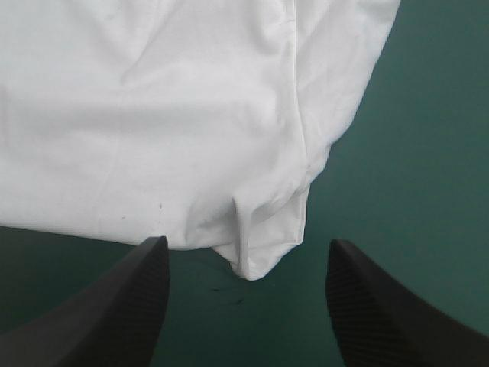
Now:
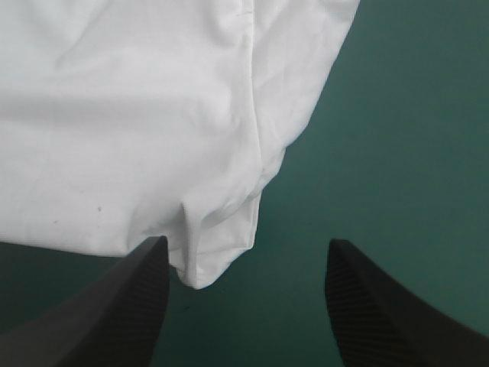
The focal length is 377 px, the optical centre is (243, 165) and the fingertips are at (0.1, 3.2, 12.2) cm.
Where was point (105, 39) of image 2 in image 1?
[163, 55]
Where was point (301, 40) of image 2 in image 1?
[343, 43]
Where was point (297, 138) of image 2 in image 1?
[342, 135]
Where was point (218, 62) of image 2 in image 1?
[264, 68]
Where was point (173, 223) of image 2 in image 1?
[226, 217]
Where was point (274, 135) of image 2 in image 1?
[319, 133]
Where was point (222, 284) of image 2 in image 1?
[273, 277]
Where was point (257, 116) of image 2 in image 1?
[301, 116]
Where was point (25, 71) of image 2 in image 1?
[94, 87]
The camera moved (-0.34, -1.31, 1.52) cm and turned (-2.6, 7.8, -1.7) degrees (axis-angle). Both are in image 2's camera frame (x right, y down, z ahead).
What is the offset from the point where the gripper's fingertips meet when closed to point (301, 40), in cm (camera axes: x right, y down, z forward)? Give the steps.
In image 1: (343, 43)
Lens distortion: small, but the shift is too small to rely on once the turn is undone
Estimated depth ≈ 26.2 cm
Right of the camera = (x - centre x) · depth / focal length = (301 - 243) · 26.2 / 377 = 4.0 cm
Down from the camera = (y - centre y) · depth / focal length = (40 - 165) · 26.2 / 377 = -8.7 cm
From the fingertips = (right, down, depth) - fingertips = (4.0, -8.7, 26.2) - (0.1, 3.2, 12.2) = (3.9, -11.9, 14.0) cm
If I closed now, would that point be between the fingertips? no
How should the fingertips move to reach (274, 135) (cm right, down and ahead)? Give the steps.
In image 1: (319, 133)
Lens distortion: small
With the camera's turn undone = (319, 133) rotated by (2.6, -7.8, 1.7) degrees = (268, 118)
Shift in y = 118 - 135 = -17 px
Pixels from centre = 118 - 165 = -47 px
Depth = (focal length · move down - pixels from centre · move ahead) / shift = (377 · (-1.31) - (-47) · 1.52) / (-17) = (-493.87 - (-71.44)) / (-17) = -422.43 / (-17) = 24.8 cm
Right of the camera = (x - centre x) · depth / focal length = (274 - 243) · 24.8 / 377 = 2.0 cm
Down from the camera = (y - centre y) · depth / focal length = (135 - 165) · 24.8 / 377 = -2.0 cm
From the fingertips = (right, down, depth) - fingertips = (2.0, -2.0, 24.8) - (0.1, 3.2, 12.2) = (1.9, -5.2, 12.6) cm
If I closed now, would that point be between the fingertips? no
